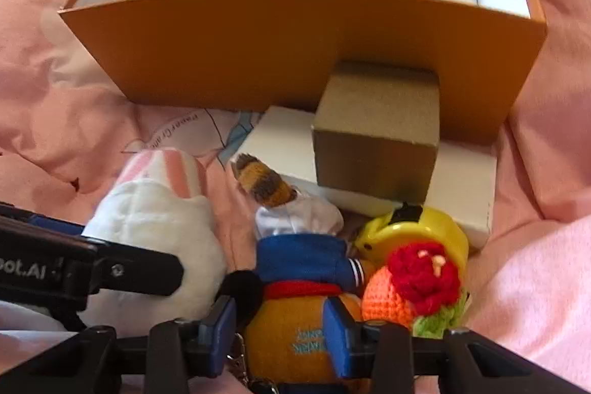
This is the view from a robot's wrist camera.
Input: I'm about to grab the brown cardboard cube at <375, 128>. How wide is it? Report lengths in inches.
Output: About 2.3 inches
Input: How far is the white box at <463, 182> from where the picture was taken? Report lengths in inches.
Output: About 7.5 inches
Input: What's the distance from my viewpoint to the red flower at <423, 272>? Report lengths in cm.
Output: About 15.2 centimeters
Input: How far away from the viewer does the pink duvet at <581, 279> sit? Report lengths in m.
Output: About 0.139 meters
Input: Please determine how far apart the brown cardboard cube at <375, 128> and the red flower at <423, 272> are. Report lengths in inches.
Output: About 2.6 inches
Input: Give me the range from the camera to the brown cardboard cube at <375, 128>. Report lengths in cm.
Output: About 16.3 centimeters
